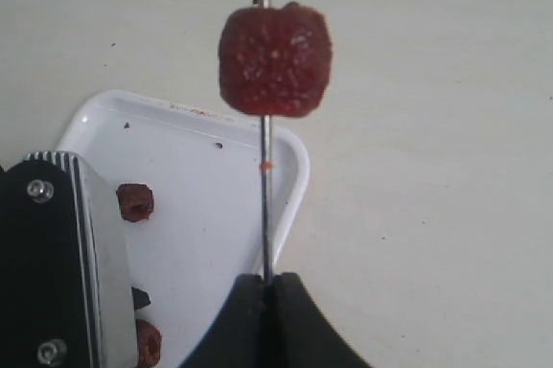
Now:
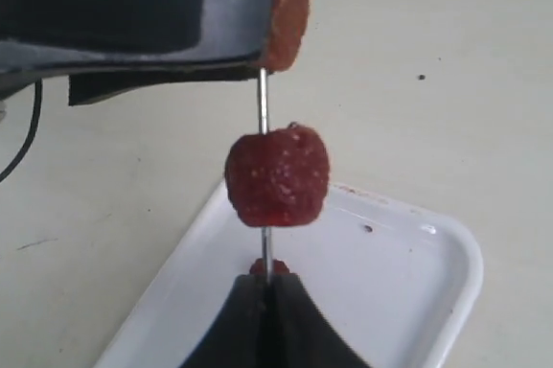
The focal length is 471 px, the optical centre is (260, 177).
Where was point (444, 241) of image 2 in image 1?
[279, 147]
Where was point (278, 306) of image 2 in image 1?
on the gripper
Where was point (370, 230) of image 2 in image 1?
[221, 146]
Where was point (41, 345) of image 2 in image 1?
out of view
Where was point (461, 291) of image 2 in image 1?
[294, 187]
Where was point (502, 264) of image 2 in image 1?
[324, 161]
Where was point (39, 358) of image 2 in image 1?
out of view
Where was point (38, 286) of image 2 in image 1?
out of view
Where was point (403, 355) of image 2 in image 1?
[253, 245]
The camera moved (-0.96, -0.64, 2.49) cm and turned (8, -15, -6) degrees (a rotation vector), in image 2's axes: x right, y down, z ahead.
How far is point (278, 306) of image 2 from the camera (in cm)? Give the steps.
Match in image 1: it moves with the camera, so can't triangulate
Depth by eye: about 9.8 cm
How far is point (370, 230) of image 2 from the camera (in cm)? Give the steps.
Match in image 1: (221, 146)
Lens distortion: small
Without the rotation = (221, 146) rotated by (-8, 15, 6) degrees = (345, 215)
Disparity in x = 345 - 370 = -25 px
Pixels from centre = 345 - 260 = 85 px
Depth = (focal length * move right - pixels from centre * move ahead) / disparity = (471 * (-0.96) - 85 * 2.49) / (-25) = (-452.16 - 211.65) / (-25) = -663.81 / (-25) = 26.6 cm
